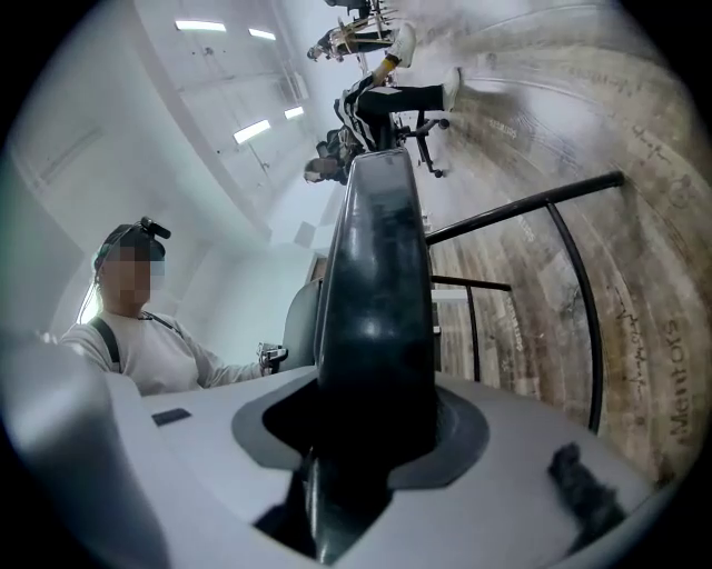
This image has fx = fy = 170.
Query: Along the viewing direction, how far away is point column 293, row 213? Give it in cm.
Result: 284 centimetres.
Query: Please identify which of point column 258, row 308 and point column 274, row 197 is nearest the camera.
Result: Point column 258, row 308.
Query: How far away from the viewer does point column 280, row 190 sit? Give it in cm.
Result: It's 374 centimetres away.
Query: Tell me the distance from the viewpoint to point column 210, row 265. Give it in cm.
Result: It's roughly 219 centimetres from the lens.
Query: Of point column 472, row 169 and point column 263, row 257, which sits deeper in the scene?
Result: That's point column 263, row 257.
